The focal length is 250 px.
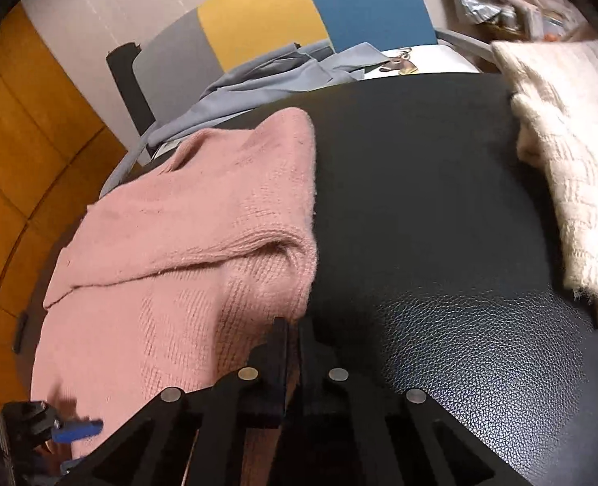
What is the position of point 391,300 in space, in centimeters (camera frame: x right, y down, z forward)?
(5.1, 3.1, 12.7)

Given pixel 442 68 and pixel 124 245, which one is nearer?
pixel 124 245

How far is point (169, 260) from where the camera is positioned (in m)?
0.163

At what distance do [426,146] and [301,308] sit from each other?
0.177 m

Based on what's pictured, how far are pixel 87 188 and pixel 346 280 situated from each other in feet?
4.699

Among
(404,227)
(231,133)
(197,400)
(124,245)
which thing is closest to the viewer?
(197,400)

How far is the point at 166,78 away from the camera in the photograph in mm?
731

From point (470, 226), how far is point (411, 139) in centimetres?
10.9

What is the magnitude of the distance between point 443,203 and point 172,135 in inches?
33.24

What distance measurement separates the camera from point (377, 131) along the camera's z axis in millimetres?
224

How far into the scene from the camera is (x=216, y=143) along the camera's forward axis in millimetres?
267

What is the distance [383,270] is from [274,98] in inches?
23.36

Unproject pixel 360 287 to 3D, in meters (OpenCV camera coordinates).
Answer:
(0.035, 0.025, 0.139)

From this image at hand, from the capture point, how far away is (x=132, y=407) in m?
0.108

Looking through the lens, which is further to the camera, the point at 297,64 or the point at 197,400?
the point at 297,64

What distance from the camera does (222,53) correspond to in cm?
66.9

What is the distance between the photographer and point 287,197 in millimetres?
148

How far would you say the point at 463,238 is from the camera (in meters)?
0.132

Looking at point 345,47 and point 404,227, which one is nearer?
point 404,227

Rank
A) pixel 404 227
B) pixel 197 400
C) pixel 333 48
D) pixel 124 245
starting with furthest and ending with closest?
pixel 333 48 > pixel 124 245 > pixel 404 227 > pixel 197 400

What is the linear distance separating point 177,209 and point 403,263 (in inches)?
7.31

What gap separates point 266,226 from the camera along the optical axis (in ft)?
0.440

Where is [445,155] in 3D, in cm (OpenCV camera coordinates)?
(12.4, -7.6, 17.7)
